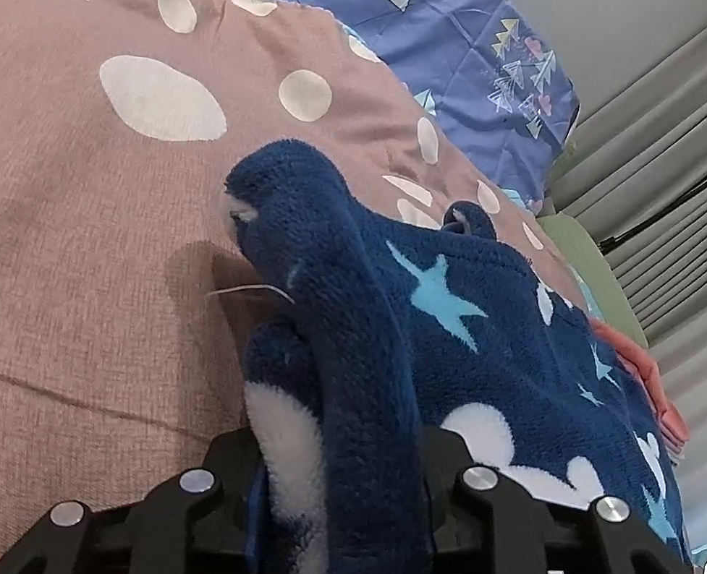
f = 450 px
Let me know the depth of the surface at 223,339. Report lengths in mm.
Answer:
122
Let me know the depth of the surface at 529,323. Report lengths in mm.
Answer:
210
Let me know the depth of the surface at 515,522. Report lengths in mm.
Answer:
66
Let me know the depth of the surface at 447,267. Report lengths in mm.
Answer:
191
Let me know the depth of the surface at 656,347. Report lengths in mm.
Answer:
1178
